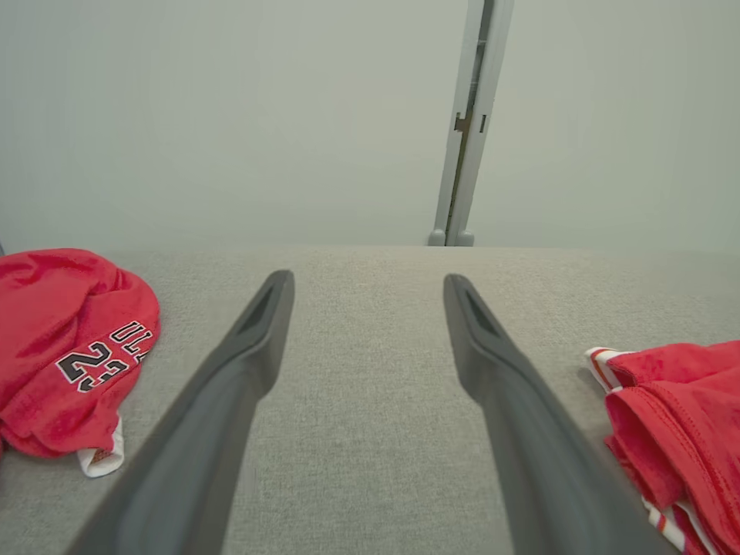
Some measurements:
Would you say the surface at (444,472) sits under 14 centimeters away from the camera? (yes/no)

No.

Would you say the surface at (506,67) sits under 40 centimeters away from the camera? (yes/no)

No.

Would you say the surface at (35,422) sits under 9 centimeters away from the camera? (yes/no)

No.

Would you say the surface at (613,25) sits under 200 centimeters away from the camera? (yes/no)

Yes.

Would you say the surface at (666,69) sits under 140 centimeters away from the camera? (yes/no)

Yes.

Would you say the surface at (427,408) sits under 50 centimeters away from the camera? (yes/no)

Yes.

